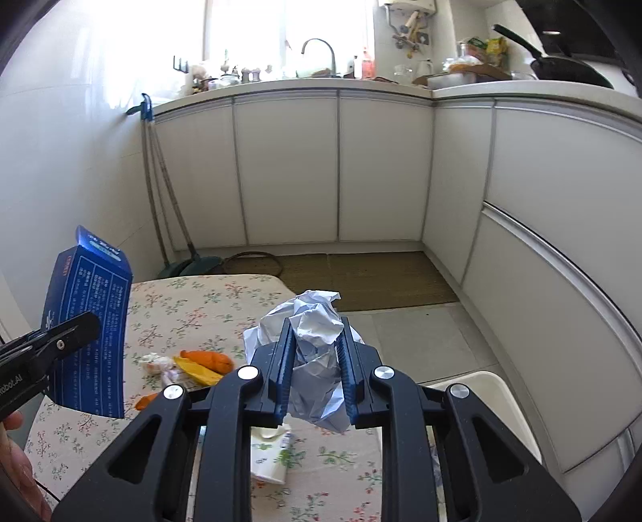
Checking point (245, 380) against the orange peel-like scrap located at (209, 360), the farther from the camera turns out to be the orange peel-like scrap located at (209, 360).
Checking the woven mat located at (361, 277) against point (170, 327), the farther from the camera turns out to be the woven mat located at (361, 277).
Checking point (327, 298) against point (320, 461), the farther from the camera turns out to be point (320, 461).
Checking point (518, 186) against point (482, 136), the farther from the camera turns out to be point (482, 136).
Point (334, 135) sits 85.3 cm from the camera.
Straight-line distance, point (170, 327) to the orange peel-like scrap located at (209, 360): 13.8 cm.
